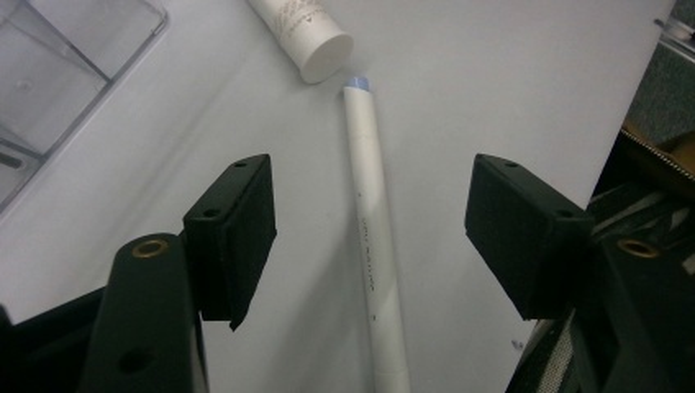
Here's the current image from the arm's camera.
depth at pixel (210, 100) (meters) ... 0.157
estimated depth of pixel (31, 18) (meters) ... 0.159
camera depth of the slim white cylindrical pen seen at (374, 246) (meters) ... 0.137
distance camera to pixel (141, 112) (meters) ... 0.153
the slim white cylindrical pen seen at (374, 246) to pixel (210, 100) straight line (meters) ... 0.096
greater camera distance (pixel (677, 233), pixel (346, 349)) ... pixel (677, 233)
